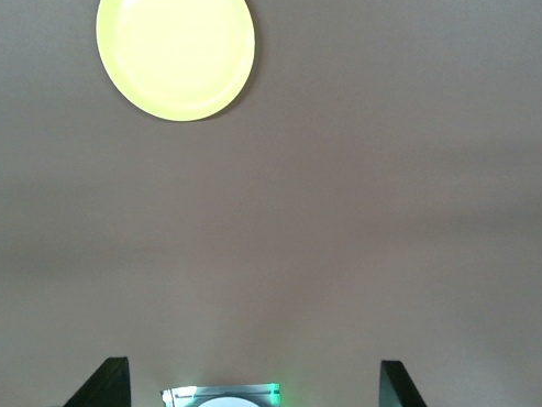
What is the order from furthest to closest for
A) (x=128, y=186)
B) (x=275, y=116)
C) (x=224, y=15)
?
(x=128, y=186)
(x=275, y=116)
(x=224, y=15)

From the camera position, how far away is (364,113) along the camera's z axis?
54.9 centimetres

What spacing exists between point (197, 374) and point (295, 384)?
0.16 m

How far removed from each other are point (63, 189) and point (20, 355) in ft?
1.01

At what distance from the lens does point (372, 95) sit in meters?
0.54

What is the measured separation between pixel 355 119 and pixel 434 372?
44.4cm

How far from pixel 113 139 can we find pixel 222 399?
44.0 cm

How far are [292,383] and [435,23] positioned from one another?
576mm

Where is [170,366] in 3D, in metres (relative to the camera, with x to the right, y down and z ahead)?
(-0.164, 0.268, 0.694)

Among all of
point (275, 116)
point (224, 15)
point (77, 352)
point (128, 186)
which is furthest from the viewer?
point (77, 352)

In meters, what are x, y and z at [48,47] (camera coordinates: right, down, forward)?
(-0.271, -0.190, 0.533)

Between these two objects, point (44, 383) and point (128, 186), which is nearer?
point (128, 186)

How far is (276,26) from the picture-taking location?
518 mm

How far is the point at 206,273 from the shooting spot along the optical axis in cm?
63.4

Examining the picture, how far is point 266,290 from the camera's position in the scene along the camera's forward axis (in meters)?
0.64

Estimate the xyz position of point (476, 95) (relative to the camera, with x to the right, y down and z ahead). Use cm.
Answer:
(26.4, -13.9, 53.7)

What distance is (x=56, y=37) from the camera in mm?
529

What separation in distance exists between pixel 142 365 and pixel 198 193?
318mm

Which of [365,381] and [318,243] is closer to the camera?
[318,243]

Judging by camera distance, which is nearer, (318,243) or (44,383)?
(318,243)

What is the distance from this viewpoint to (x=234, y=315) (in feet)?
2.16

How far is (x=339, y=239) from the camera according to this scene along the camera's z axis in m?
0.61

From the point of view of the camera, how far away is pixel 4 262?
63.5cm
